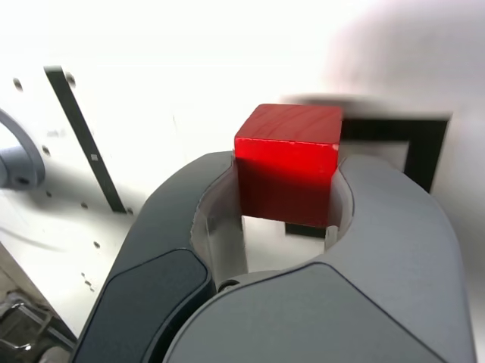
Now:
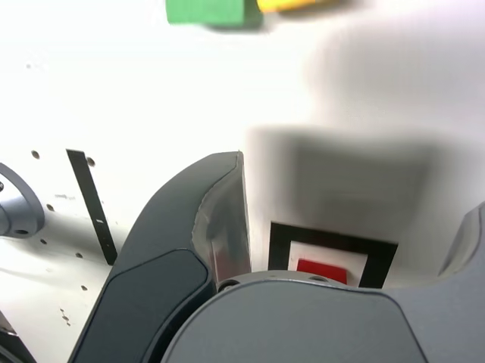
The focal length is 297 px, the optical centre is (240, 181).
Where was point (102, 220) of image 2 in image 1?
[97, 155]
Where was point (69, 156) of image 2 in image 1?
[49, 77]
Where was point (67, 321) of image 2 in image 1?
[90, 286]
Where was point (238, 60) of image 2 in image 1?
out of view
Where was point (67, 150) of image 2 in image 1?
[46, 70]
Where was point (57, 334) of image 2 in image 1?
[85, 303]
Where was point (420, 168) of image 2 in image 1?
out of view
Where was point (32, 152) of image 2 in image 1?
[15, 82]
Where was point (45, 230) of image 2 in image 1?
[46, 181]
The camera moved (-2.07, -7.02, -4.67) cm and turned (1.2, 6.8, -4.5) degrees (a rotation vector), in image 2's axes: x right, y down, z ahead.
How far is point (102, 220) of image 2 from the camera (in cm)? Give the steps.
In image 1: (97, 155)
Lens distortion: small
Corrected for the turn = (97, 155) rotated by (-1.2, -6.8, 4.5) degrees = (54, 146)
Disparity in y = 146 - 220 = -74 px
Pixels from centre = 146 - 181 = -35 px
Depth = (focal length * move down - pixels from centre * move ahead) / disparity = (297 * (-7.02) - (-35) * (-4.67)) / (-74) = (-2084.94 - 163.45) / (-74) = -2248.39 / (-74) = 30.4 cm
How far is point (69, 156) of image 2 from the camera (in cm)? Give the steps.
In image 1: (49, 77)
Lens distortion: small
Corrected for the turn = (49, 77) rotated by (-1.2, -6.8, 4.5) degrees = (6, 58)
Disparity in y = 58 - 156 = -98 px
Pixels from centre = 58 - 181 = -123 px
Depth = (focal length * move down - pixels from centre * move ahead) / disparity = (297 * (-7.02) - (-123) * (-4.67)) / (-98) = (-2084.94 - 574.41) / (-98) = -2659.35 / (-98) = 27.1 cm
